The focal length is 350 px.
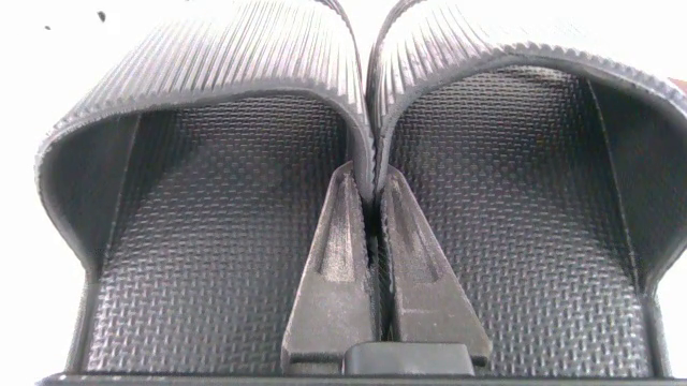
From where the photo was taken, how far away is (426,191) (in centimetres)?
14.0

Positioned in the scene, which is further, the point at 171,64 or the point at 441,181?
the point at 441,181

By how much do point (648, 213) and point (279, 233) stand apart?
0.133 meters

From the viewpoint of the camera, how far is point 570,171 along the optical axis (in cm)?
14.3

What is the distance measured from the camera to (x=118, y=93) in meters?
0.100

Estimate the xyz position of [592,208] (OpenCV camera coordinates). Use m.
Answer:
(0.098, 0.008, 0.137)

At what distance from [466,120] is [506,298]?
7.3 cm

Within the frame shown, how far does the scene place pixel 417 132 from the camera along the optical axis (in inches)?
5.85

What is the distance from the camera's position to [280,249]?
0.131 m

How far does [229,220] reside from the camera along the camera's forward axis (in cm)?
13.5

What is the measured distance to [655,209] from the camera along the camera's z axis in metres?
0.121

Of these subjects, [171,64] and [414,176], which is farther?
[414,176]

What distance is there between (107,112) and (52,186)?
32 millimetres

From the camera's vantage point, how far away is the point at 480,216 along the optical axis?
0.448ft

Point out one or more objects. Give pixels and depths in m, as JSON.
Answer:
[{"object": "black slippers", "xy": [215, 214], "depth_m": 0.136}]

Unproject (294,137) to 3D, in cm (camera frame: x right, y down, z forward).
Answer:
(-2.0, -2.1, 14.9)

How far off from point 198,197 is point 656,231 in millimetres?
166
